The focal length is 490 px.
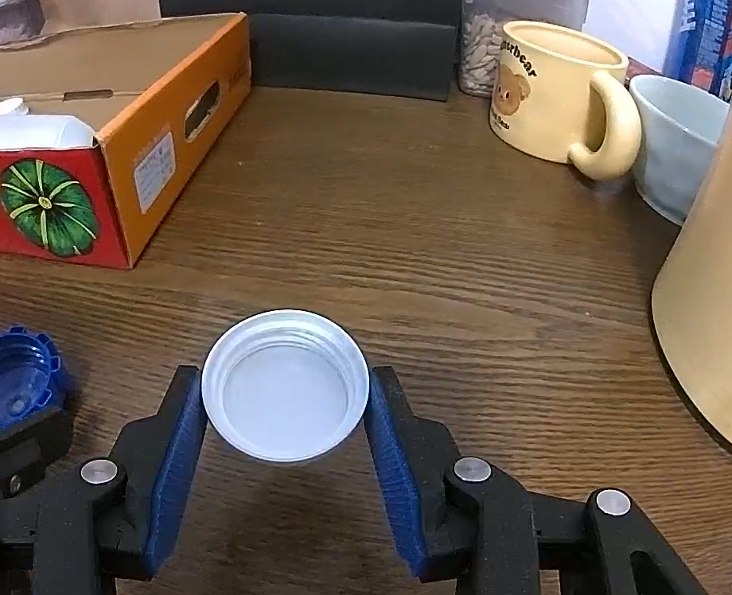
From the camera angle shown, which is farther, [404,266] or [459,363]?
[404,266]

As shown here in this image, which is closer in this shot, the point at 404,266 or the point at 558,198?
the point at 404,266

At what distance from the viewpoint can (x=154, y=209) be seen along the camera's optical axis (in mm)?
227

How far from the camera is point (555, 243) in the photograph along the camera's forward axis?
24.8 cm

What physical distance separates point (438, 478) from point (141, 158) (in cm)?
19.2

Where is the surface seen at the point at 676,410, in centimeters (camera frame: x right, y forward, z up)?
(13.5, 17.6, -5.1)

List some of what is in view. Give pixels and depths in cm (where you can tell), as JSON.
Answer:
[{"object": "white lid", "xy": [286, 395], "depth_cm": 11.3}, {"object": "bear mug", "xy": [556, 93], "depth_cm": 27.6}, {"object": "pale bowl", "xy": [675, 141], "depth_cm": 23.0}, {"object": "blue can", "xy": [707, 21]}]

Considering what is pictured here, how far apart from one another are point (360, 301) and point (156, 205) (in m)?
0.115

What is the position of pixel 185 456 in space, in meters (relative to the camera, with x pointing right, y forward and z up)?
(-0.035, 0.091, -0.033)

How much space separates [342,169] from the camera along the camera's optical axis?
288 mm

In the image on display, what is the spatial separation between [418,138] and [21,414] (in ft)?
0.940

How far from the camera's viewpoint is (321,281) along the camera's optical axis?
0.718 ft

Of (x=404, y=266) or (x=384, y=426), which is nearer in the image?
(x=384, y=426)

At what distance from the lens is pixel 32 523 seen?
0.061m

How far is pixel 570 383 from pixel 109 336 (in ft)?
0.632

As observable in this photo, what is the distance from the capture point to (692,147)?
224 mm

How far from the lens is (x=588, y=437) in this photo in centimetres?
16.9

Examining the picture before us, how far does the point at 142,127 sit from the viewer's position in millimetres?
196
